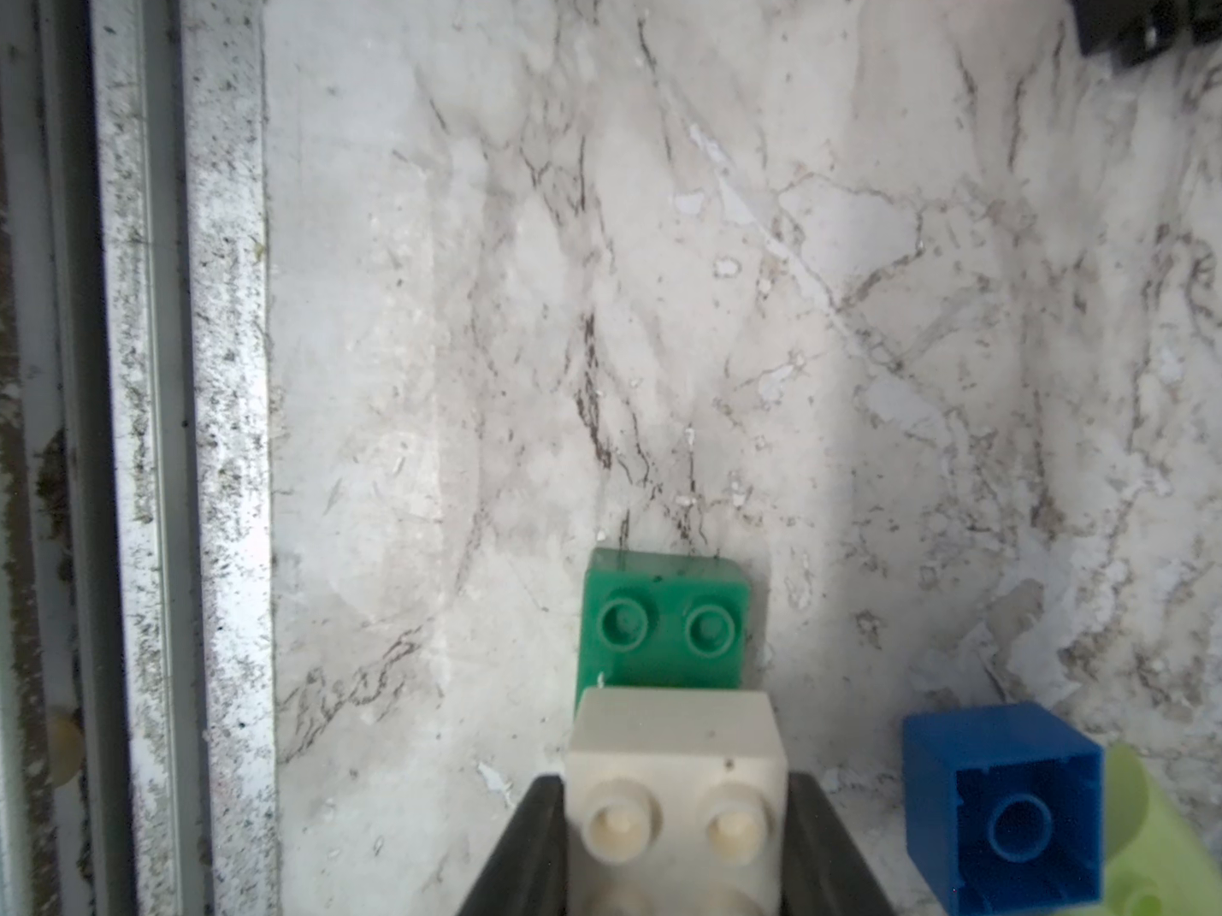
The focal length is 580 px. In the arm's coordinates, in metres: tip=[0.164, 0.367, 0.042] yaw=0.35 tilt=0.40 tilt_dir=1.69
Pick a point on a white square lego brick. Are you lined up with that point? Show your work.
White square lego brick: pixel (676, 852)
Going straight down, the gripper lands at: (662, 814)
Offset right in the image ≈ 0.000 m
Offset up in the image ≈ 0.004 m
Image right, in the arm's axes = (cos(yaw), sin(yaw)) = (cos(0.35), sin(0.35)) = (0.939, 0.343)
Image up, in the arm's axes = (-sin(yaw), cos(yaw)) = (-0.343, 0.939)
Move = offset right · image right + offset up · image up = 0.000 · (0.939, 0.343) + 0.004 · (-0.343, 0.939) = (-0.001, 0.004) m
Goal = tip + move = (0.164, 0.367) + (-0.001, 0.004) = (0.163, 0.371) m
Distance to move = √((-0.001)² + 0.004²) = 0.004 m
Lined up (within 0.02 m)? 0.004 < 0.02, so yes
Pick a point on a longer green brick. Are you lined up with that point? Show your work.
Longer green brick: pixel (664, 625)
Going straight down, the gripper lands at: (662, 814)
Offset right in the image ≈ 0.002 m
Offset up in the image ≈ 0.025 m
Image right, in the arm's axes = (cos(yaw), sin(yaw)) = (cos(0.35), sin(0.35)) = (0.939, 0.343)
Image up, in the arm's axes = (-sin(yaw), cos(yaw)) = (-0.343, 0.939)
Move = offset right · image right + offset up · image up = 0.002 · (0.939, 0.343) + 0.025 · (-0.343, 0.939) = (-0.007, 0.024) m
Goal = tip + move = (0.164, 0.367) + (-0.007, 0.024) = (0.157, 0.391) m
Distance to move = √((-0.007)² + 0.024²) = 0.025 m
Lined up (within 0.02 m)? 0.025 ≥ 0.02, so no
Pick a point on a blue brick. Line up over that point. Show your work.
Blue brick: pixel (1001, 807)
Going straight down, the gripper lands at: (662, 814)
Offset right in the image ≈ 0.069 m
Offset up in the image ≈ -0.010 m
Image right, in the arm's axes = (cos(yaw), sin(yaw)) = (cos(0.35), sin(0.35)) = (0.939, 0.343)
Image up, in the arm's axes = (-sin(yaw), cos(yaw)) = (-0.343, 0.939)
Move = offset right · image right + offset up · image up = 0.069 · (0.939, 0.343) + (-0.010) · (-0.343, 0.939) = (0.068, 0.014) m
Goal = tip + move = (0.164, 0.367) + (0.068, 0.014) = (0.232, 0.381) m
Distance to move = √(0.068² + 0.014²) = 0.069 m
Already lined up (within 0.02 m)? 0.069 ≥ 0.02, so no
